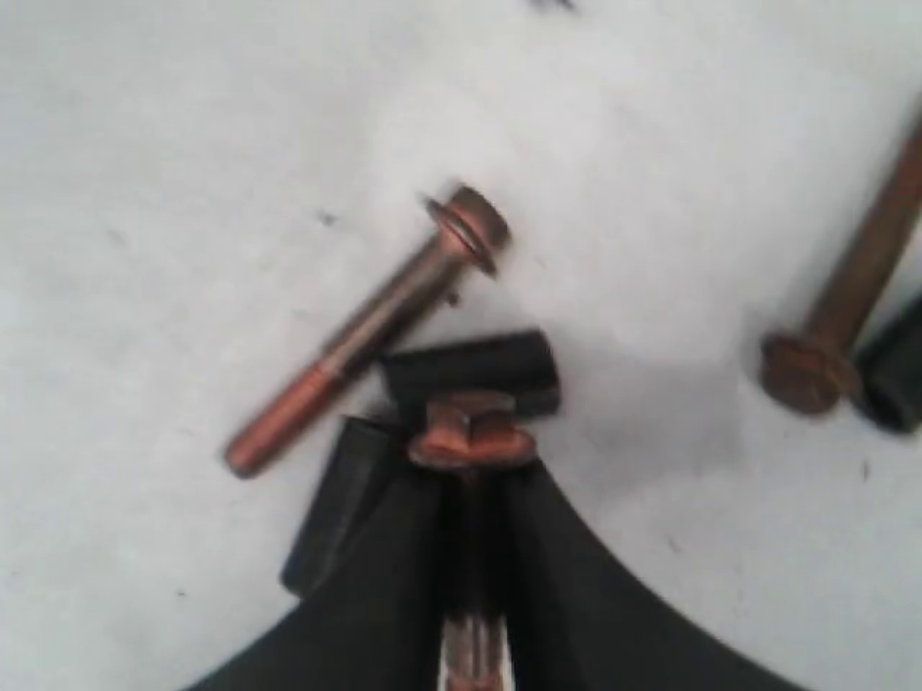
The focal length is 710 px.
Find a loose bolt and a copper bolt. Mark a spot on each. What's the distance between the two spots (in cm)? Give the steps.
Loose bolt: at (378, 328), depth ≈ 13.7 cm
Copper bolt: at (470, 436), depth ≈ 10.9 cm
Offset across the image ≈ 2.4 cm
Depth offset = 13.7 - 10.9 = 2.8 cm
Total distance = √(offset across the image² + depth offset²) = √(2.4² + 2.8²) = 3.7 cm
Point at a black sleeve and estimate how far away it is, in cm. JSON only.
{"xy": [473, 372], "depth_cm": 13.3}
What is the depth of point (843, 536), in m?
0.15
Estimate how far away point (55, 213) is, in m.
0.15
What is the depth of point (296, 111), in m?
0.15
